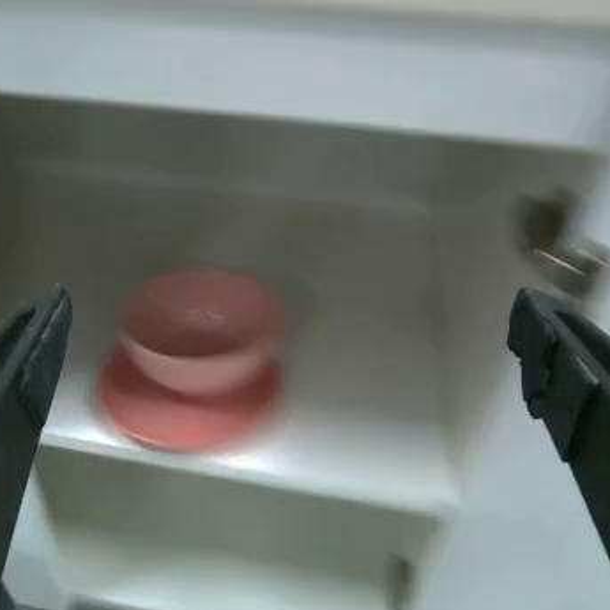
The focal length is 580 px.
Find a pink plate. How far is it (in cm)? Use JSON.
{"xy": [172, 421], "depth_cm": 49.2}
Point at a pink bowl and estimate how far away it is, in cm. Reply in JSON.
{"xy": [204, 315], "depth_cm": 56.9}
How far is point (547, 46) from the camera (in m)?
0.24
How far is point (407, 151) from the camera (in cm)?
75.8
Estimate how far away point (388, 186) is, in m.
0.80
